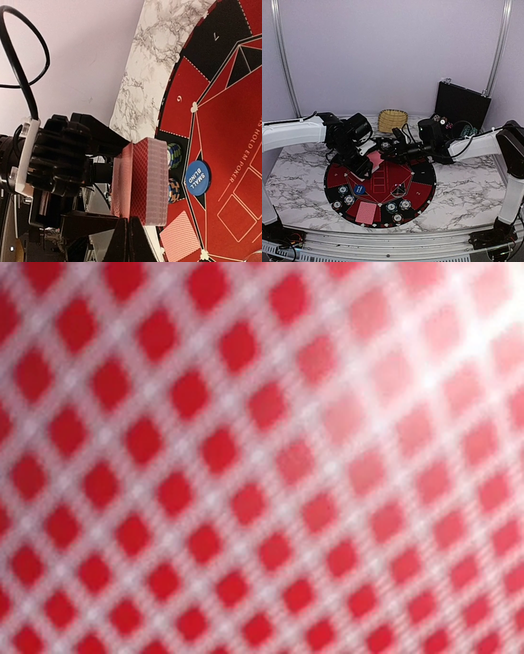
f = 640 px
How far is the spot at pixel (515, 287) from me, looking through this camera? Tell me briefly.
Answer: 38 mm or so.
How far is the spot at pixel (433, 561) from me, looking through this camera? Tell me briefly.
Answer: 43 mm or so.
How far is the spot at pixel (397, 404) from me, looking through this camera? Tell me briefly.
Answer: 40 mm or so.
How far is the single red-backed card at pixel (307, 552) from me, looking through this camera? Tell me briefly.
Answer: 42 mm or so.
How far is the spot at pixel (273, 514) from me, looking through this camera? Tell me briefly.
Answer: 41 mm or so.
